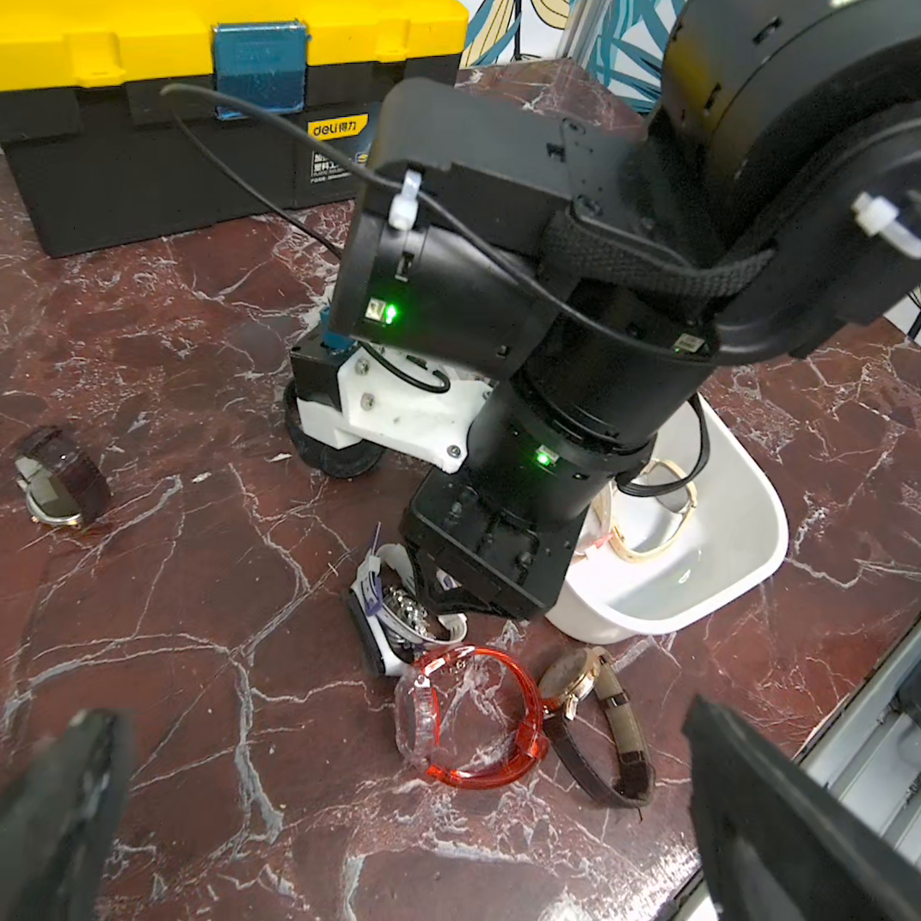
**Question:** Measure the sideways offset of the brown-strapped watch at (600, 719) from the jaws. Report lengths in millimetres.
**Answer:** 110 mm to the right.

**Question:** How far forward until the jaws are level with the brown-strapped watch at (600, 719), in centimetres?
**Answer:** 15.2 cm.

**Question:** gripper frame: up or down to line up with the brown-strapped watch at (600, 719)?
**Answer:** Down.

